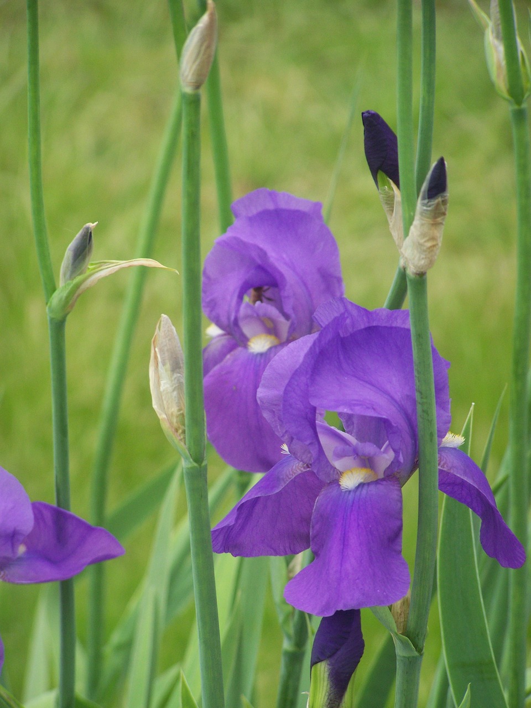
distance from camera to the iris flower in background at pixel (260, 312)?
Options: 25.8 cm | 6.5 cm | 13.0 cm | 51.2 cm
51.2 cm

How far does the camera sit from the papery beige bud sheath at pixel (168, 379)?
Options: 11.1 cm | 39.2 cm | 16.9 cm | 25.7 cm
39.2 cm

Give me the range from the camera to the veined purple petal at pixel (273, 265).
Options: 22.8 cm | 48.6 cm
48.6 cm

Is it point (0, 511) or point (250, 311) that's closer to the camera?
Options: point (0, 511) | point (250, 311)
point (0, 511)

is the camera less than 60 cm away from point (34, 573)
Options: No | Yes
Yes

How far is point (0, 511) located from the veined purple petal at pixel (273, 265)?
Options: 8.5 cm | 15.5 cm | 4.7 cm
15.5 cm

